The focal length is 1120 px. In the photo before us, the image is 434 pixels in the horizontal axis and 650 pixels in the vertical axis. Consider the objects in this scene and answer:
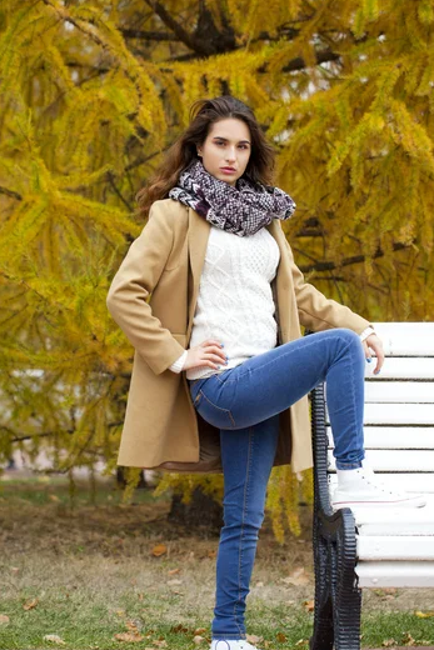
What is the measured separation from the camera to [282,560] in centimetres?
600

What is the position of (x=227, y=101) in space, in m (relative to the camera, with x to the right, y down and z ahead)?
(0.03, -0.72, 3.63)

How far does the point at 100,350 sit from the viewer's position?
202 inches

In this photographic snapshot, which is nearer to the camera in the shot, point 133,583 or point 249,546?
point 249,546

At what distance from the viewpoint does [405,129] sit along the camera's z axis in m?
4.77

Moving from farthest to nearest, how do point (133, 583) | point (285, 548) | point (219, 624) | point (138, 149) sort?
point (138, 149) → point (285, 548) → point (133, 583) → point (219, 624)

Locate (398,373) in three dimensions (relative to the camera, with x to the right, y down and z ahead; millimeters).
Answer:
(641, 170, 3959)

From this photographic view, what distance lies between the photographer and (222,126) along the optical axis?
141 inches

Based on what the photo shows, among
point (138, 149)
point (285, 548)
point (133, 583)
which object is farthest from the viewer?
point (138, 149)

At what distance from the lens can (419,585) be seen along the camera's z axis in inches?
122

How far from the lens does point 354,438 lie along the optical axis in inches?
127

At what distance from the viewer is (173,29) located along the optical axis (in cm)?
661

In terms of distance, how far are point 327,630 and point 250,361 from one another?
90cm

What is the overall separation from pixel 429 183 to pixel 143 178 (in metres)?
2.65

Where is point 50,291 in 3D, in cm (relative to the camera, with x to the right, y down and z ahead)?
(-73, -15, 493)

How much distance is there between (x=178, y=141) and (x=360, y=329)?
854mm

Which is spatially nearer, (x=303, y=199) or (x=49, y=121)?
(x=303, y=199)

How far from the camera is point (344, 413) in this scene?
3.22 m

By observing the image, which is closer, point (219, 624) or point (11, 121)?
point (219, 624)

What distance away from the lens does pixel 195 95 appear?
17.9ft

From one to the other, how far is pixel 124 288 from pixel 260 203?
0.51 metres

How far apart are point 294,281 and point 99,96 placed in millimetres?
2000

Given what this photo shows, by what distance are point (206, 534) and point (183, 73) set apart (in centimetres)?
281
